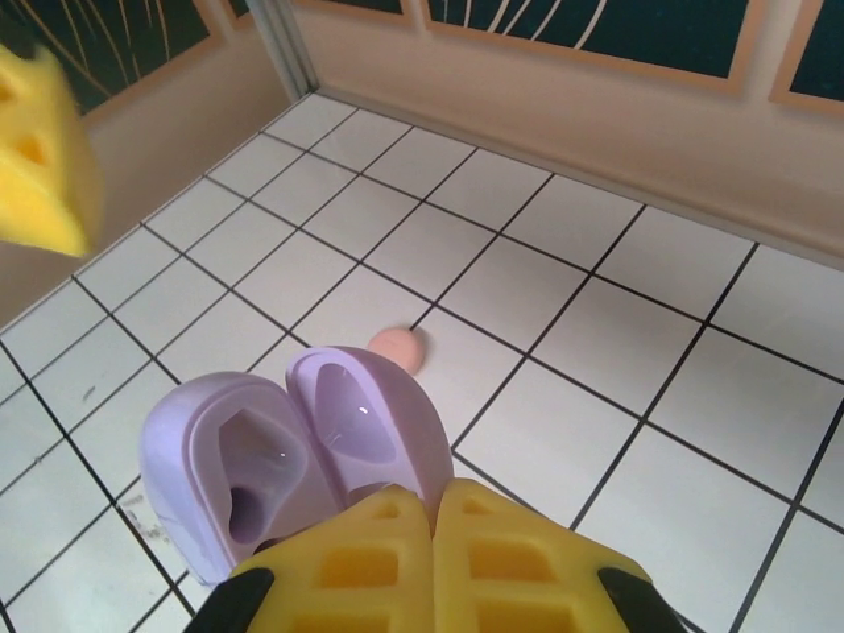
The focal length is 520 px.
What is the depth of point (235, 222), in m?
0.61
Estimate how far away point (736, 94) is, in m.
0.40
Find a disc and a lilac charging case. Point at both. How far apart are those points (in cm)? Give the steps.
Disc: pixel (397, 347), depth ≈ 43.4 cm
Lilac charging case: pixel (290, 449), depth ≈ 8.9 cm
Difference across the image ≈ 0.2 cm
Depth difference = 43.4 - 8.9 = 34.5 cm
Straight-line distance = √(difference across the image² + depth difference²) = √(0.2² + 34.5²) = 34.5 cm
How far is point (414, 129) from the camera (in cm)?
63.9
